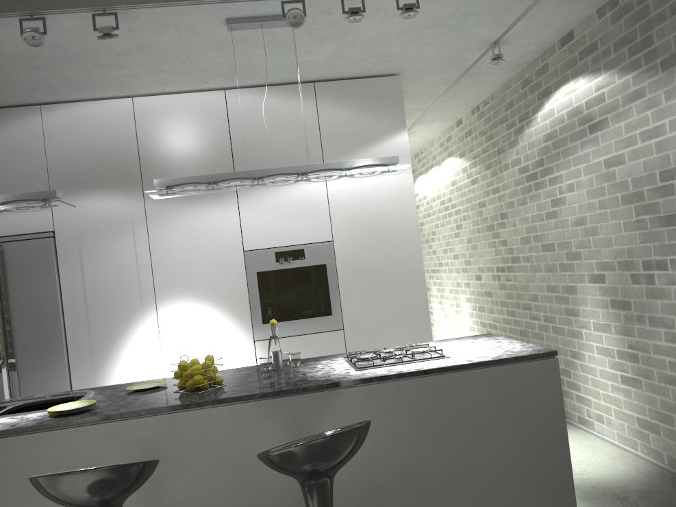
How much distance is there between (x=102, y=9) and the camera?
3170 millimetres

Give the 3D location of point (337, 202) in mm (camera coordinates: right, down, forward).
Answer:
(-6, -402, 4788)

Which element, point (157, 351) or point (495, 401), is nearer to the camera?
point (495, 401)

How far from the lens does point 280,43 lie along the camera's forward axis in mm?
3957

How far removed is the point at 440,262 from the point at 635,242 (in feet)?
14.1

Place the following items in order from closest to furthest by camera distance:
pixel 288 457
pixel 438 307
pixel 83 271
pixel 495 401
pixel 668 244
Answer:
pixel 288 457
pixel 495 401
pixel 668 244
pixel 83 271
pixel 438 307

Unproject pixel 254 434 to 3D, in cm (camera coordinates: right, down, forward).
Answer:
(-38, 83, 278)

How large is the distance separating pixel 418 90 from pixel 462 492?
3.66 m

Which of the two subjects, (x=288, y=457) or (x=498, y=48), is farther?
(x=498, y=48)

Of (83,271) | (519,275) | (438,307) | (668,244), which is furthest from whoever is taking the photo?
(438,307)

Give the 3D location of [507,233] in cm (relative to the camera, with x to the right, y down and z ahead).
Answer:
(164, -19, 589)

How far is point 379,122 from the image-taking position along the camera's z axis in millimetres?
4852

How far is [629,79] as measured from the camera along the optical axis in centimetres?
378

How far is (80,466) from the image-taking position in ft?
8.80

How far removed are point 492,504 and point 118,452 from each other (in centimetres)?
176

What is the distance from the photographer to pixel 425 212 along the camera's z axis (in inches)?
339

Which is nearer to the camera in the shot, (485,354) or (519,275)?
(485,354)

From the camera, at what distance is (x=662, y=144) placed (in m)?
3.54

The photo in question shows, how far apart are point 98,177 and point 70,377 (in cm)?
151

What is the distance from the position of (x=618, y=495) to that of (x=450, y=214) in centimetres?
442

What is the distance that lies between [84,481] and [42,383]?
2693 mm

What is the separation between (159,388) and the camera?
3.23 meters

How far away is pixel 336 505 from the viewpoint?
281 cm
